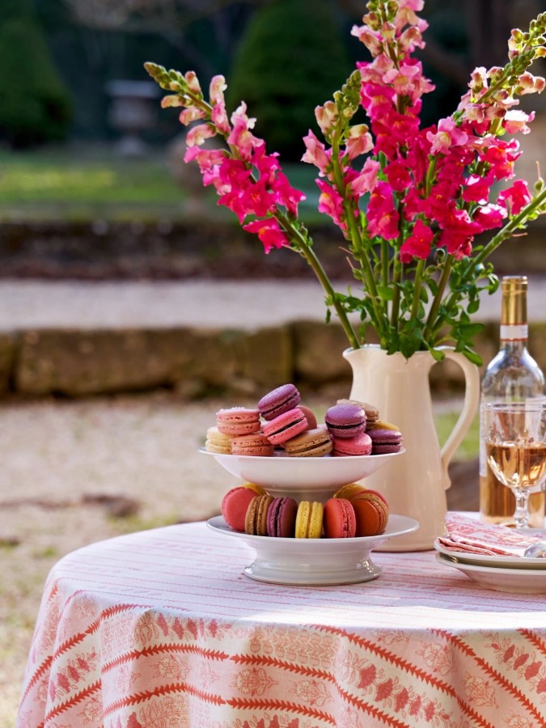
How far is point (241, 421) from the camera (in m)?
3.67
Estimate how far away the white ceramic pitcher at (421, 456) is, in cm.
387.1
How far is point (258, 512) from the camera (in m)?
3.66
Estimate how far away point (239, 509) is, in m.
3.69
